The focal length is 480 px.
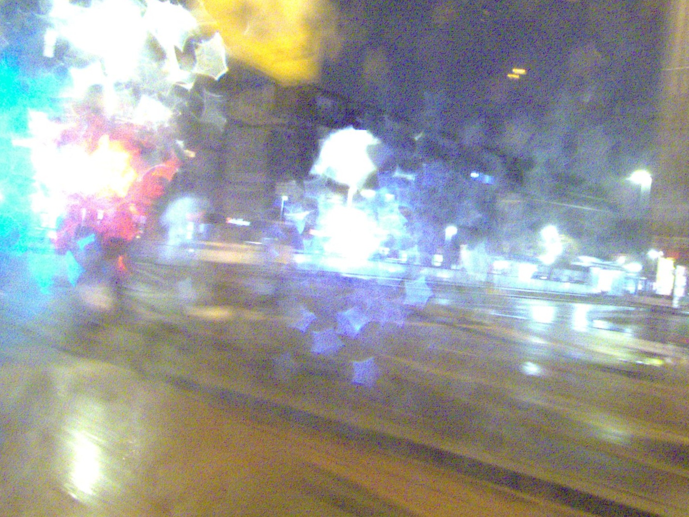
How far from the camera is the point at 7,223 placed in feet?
27.3

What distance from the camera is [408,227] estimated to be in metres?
60.5

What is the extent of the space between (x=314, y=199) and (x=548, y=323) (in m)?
30.8

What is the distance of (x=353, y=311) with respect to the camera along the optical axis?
4737 mm

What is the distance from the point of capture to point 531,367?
21.7 ft

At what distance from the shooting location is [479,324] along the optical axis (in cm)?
1254

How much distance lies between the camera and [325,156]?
1758 inches

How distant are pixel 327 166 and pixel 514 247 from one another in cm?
3006

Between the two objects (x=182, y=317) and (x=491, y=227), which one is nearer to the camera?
(x=182, y=317)

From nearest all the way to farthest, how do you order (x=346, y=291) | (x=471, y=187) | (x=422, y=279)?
1. (x=346, y=291)
2. (x=422, y=279)
3. (x=471, y=187)

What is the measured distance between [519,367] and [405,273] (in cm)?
2048

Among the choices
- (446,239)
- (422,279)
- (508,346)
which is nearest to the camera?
(508,346)

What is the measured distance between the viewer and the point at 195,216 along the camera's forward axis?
4546cm

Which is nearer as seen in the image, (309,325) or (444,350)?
(309,325)

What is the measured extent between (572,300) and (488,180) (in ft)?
118

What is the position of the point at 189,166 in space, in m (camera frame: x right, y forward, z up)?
(-12.94, 40.38, 7.34)

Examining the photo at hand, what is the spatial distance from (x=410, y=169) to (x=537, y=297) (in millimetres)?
26351

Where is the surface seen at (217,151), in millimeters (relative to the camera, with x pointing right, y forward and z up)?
(-12116, 46239, 9848)

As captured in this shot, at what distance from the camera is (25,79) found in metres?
9.13

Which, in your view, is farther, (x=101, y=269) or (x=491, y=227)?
(x=491, y=227)

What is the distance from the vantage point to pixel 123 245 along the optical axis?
6.66 meters

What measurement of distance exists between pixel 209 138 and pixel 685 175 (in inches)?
1735

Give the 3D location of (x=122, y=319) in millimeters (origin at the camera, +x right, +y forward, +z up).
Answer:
(-3140, 6859, -825)
